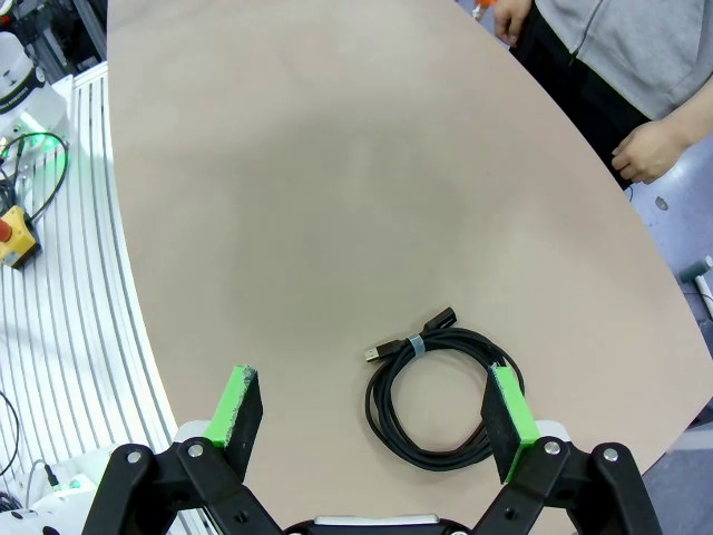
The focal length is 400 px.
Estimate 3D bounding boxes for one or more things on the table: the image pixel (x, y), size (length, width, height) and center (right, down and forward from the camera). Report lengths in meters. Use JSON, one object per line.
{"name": "coiled black USB cable", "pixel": [438, 333], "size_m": [0.142, 0.135, 0.019], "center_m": [0.075, 0.113, 0.352]}

